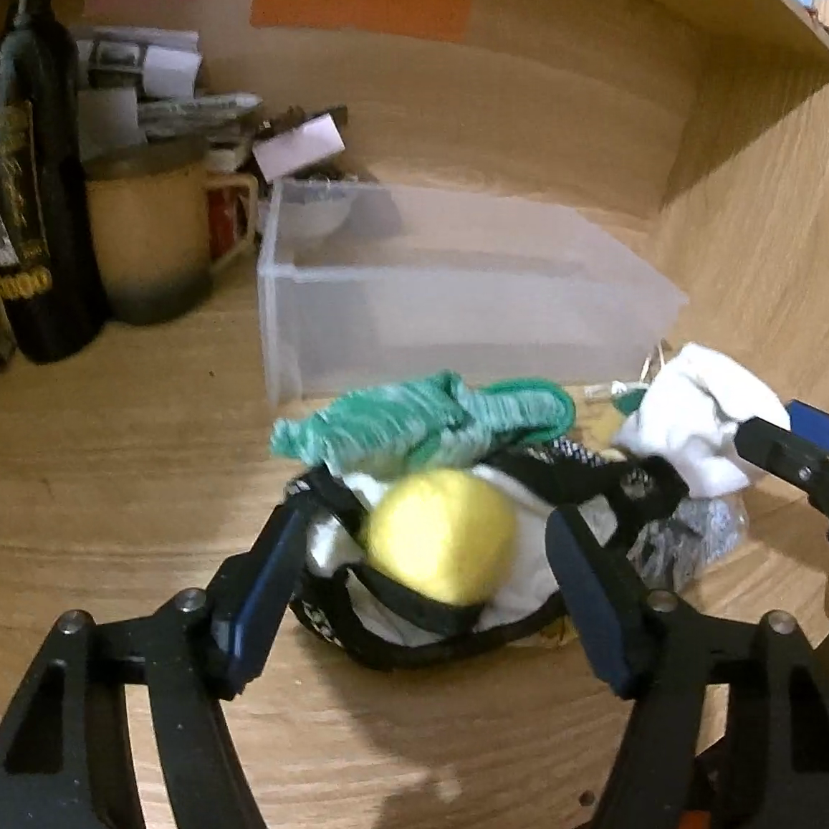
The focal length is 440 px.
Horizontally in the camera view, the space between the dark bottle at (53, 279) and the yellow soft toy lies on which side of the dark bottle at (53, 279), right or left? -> Right
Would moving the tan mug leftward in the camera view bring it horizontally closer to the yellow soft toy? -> No
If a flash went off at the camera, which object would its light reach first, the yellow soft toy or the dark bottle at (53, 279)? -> The yellow soft toy
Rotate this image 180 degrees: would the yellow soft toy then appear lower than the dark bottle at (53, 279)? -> No
